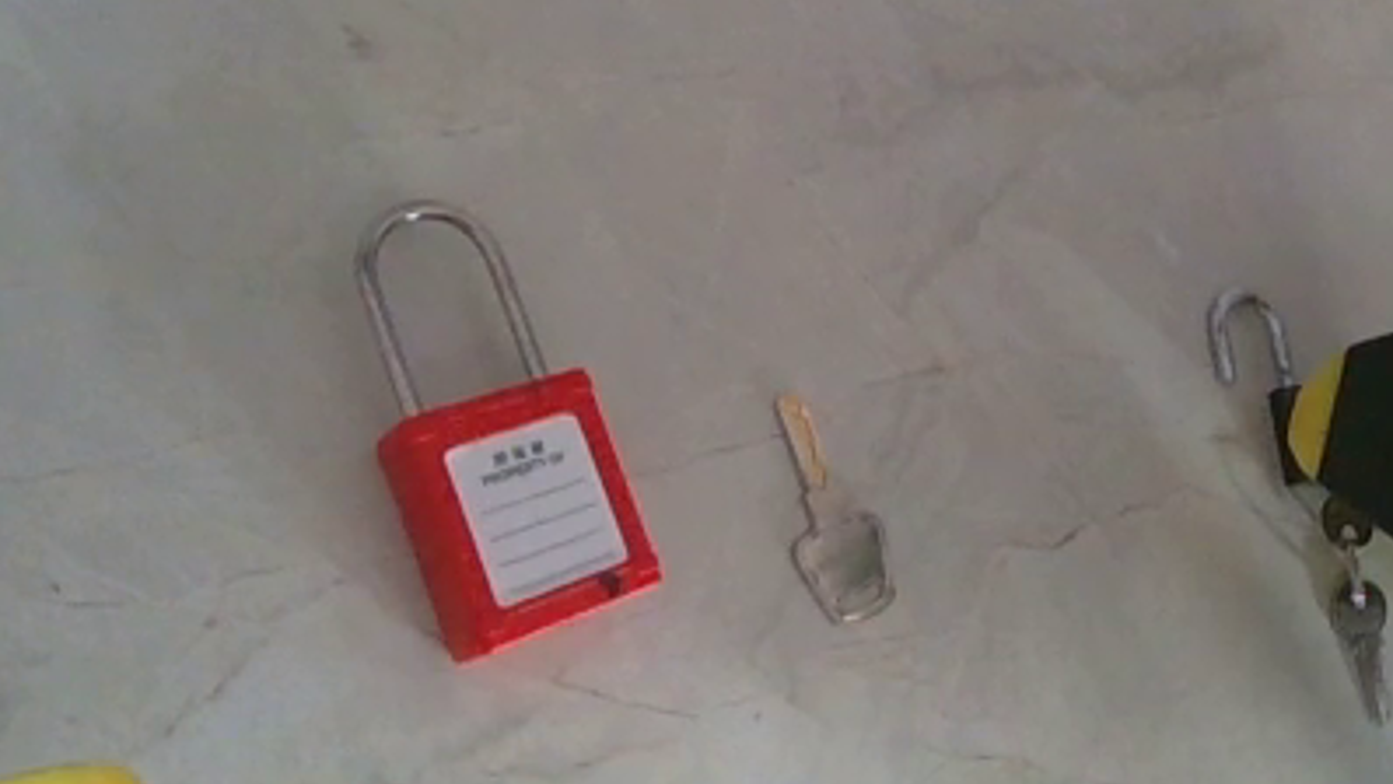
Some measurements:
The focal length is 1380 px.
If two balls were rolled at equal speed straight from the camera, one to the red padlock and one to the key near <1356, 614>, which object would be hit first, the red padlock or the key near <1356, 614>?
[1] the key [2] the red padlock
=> [2] the red padlock
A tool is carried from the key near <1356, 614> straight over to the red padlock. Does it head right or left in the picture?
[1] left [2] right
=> [1] left
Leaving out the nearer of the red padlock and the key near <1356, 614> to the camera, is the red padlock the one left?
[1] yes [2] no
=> [2] no
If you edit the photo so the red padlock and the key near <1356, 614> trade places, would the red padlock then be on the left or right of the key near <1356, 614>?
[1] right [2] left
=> [1] right
